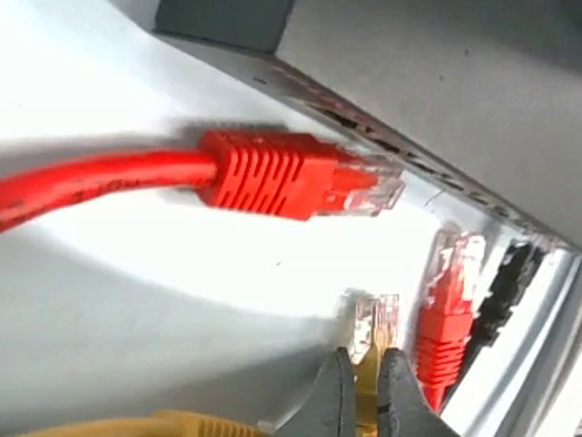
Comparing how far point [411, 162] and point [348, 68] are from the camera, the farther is point [411, 162].
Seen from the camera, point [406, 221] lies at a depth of 15.2 centimetres.
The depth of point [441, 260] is 16.8 centimetres.
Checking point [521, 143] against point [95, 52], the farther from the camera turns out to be point [521, 143].
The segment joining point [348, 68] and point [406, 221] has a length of 7.0 centimetres.
